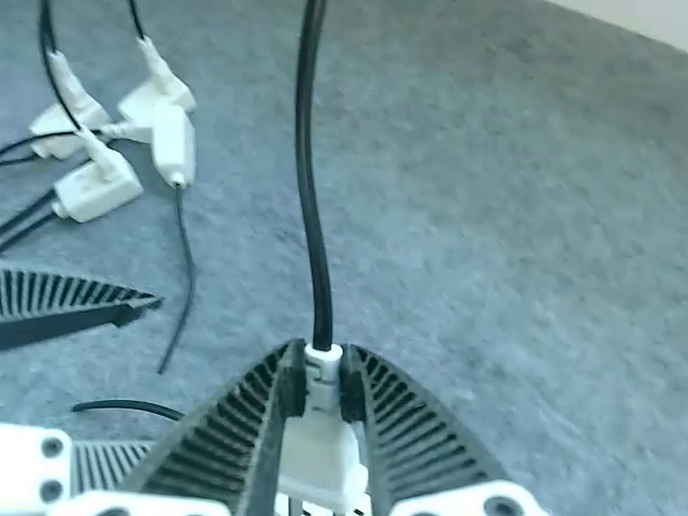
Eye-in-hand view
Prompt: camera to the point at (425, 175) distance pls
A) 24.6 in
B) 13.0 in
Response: B

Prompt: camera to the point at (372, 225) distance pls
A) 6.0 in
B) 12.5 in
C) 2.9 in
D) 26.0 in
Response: B

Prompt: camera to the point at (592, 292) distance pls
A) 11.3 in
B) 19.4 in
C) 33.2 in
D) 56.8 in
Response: A

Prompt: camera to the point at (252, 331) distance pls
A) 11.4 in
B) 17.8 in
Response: A

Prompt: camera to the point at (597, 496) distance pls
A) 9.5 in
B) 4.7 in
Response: A

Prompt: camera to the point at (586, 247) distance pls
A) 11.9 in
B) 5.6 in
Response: A

